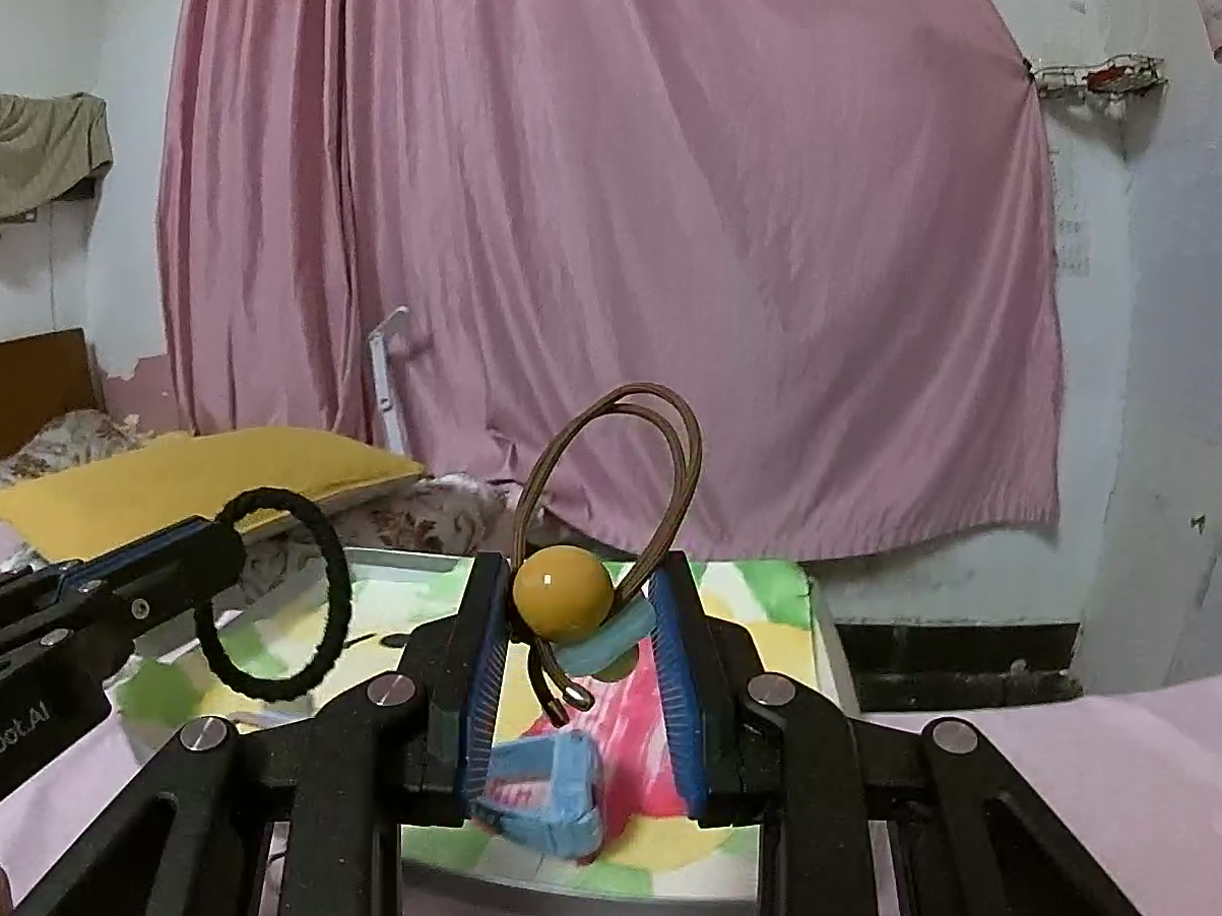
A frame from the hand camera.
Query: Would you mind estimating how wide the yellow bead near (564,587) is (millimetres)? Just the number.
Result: 18
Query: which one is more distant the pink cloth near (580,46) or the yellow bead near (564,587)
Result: pink cloth
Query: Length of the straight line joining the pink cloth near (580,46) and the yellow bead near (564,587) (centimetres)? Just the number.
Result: 133.8
